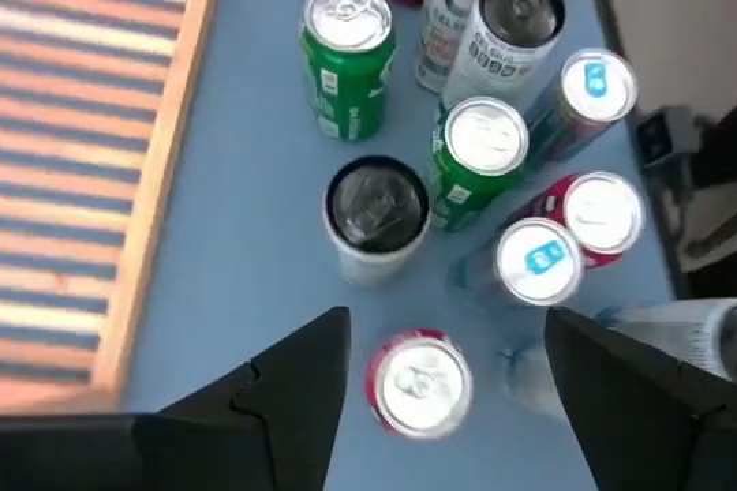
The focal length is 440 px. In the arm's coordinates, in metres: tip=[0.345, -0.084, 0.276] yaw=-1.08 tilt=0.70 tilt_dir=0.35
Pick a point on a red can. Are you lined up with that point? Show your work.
Red can: pixel (418, 385)
Where the gripper would land, going straight down: (397, 371)
Error right in the picture ≈ 0.011 m
Error up in the picture ≈ -0.007 m
Picture right, in the arm's axes = (cos(yaw), sin(yaw)) = (cos(-1.08), sin(-1.08)) = (0.471, -0.882)
Picture up, in the arm's axes = (-sin(yaw), cos(yaw)) = (0.882, 0.471)
Move = error right × picture right + error up × picture up = 0.011 × (0.471, -0.882) + (-0.007) × (0.882, 0.471) = (-0.001, -0.013) m
Goal = tip + move = (0.345, -0.084) + (-0.001, -0.013) = (0.344, -0.097) m
Length of the move = √((-0.001)² + (-0.013)²) = 0.013 m
Lined up (within 0.02 m)? 0.013 < 0.02, so yes
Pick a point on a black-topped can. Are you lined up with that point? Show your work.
Black-topped can: pixel (374, 218)
Where the gripper would land, going straight down: (397, 371)
Error right in the picture ≈ -0.015 m
Error up in the picture ≈ 0.075 m
Picture right, in the arm's axes = (cos(yaw), sin(yaw)) = (cos(-1.08), sin(-1.08)) = (0.471, -0.882)
Picture up, in the arm's axes = (-sin(yaw), cos(yaw)) = (0.882, 0.471)
Move = error right × picture right + error up × picture up = -0.015 × (0.471, -0.882) + 0.075 × (0.882, 0.471) = (0.059, 0.049) m
Goal = tip + move = (0.345, -0.084) + (0.059, 0.049) = (0.404, -0.035) m
Length of the move = √(0.059² + 0.049²) = 0.077 m
Lined up (within 0.02 m)? 0.077 ≥ 0.02, so no
